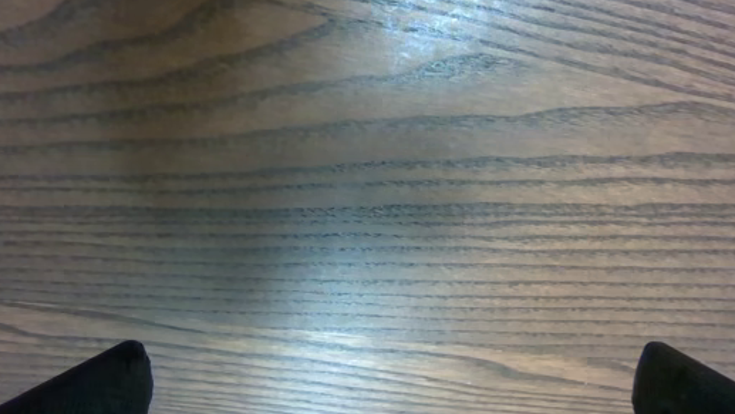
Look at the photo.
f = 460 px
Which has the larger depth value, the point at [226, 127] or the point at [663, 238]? The point at [663, 238]
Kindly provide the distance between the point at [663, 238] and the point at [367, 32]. 14 centimeters
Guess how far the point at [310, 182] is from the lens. 16 centimeters
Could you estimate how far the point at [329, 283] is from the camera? 18 centimeters
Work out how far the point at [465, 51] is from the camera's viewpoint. 15 centimeters
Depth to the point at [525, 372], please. 21 centimeters
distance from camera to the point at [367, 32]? 14 centimeters
